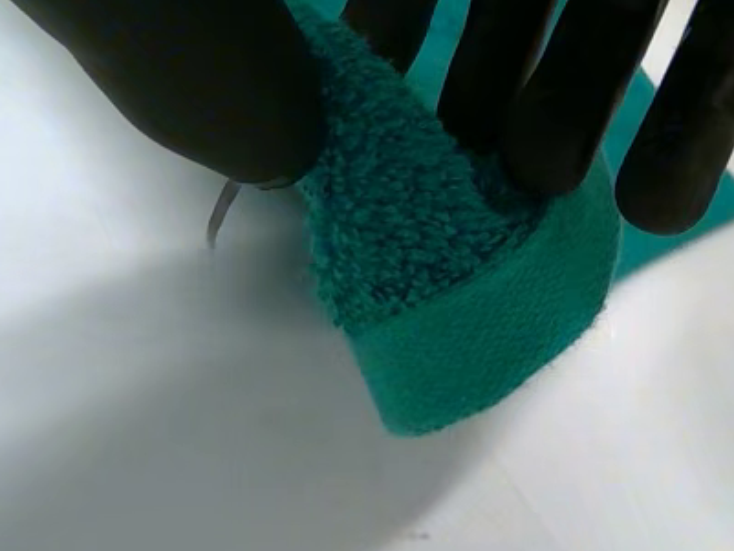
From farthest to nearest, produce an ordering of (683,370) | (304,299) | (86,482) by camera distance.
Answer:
(683,370) > (304,299) > (86,482)

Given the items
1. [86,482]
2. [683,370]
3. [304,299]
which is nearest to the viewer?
[86,482]

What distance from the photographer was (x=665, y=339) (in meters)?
0.262

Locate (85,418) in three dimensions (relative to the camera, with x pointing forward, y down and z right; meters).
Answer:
(0.160, 0.029, -0.058)

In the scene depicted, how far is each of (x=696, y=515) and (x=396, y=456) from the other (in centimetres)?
10.6

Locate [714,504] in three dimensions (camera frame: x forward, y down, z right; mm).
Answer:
(228, 74, 112)

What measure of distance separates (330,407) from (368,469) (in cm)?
1.8

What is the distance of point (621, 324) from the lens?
25.4 centimetres

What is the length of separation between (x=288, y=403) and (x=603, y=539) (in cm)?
9.7

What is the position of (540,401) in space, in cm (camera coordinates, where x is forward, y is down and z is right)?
(21.8, 3.8, 5.3)

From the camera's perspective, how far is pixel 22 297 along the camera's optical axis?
167 mm

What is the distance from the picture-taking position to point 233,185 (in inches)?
8.24

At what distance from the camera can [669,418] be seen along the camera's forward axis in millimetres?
240

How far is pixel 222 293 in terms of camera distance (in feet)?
0.621

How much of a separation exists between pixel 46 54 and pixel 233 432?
0.393 feet

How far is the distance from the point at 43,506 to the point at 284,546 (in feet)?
0.160

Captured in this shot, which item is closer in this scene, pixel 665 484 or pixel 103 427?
pixel 103 427

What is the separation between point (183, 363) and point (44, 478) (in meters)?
0.037

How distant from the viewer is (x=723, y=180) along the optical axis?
0.356 meters

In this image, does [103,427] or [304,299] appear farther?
[304,299]

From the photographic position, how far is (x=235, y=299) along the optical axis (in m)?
0.190

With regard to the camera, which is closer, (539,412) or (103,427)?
(103,427)

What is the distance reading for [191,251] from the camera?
0.192 meters
